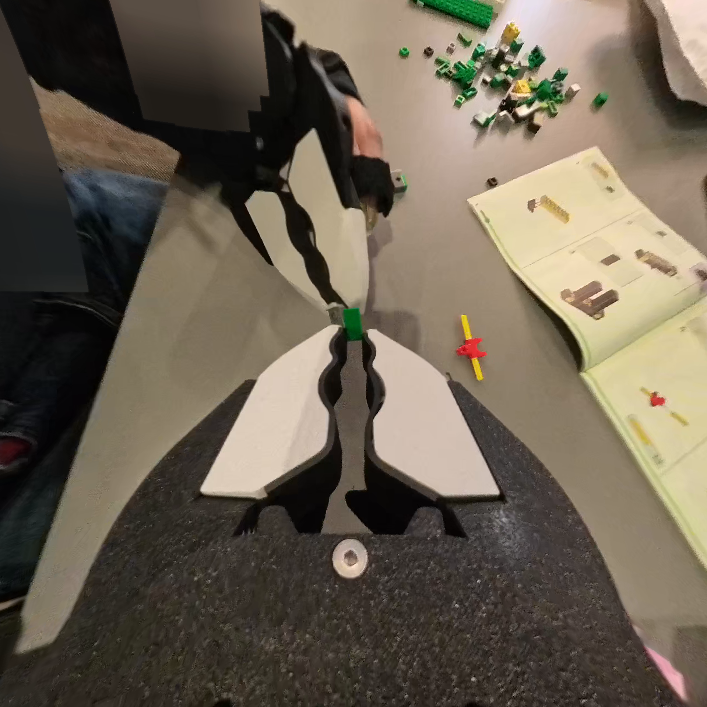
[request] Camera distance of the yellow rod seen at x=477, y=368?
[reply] approximately 24.3 centimetres
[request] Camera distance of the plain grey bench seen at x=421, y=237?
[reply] approximately 27.1 centimetres
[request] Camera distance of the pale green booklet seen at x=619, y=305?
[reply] approximately 26.0 centimetres
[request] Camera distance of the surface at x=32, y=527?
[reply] approximately 23.8 centimetres
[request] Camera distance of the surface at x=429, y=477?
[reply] approximately 6.6 centimetres
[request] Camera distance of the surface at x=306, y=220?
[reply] approximately 18.1 centimetres
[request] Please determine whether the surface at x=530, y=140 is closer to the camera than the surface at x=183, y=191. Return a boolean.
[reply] false
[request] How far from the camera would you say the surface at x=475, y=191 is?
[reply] approximately 29.0 centimetres
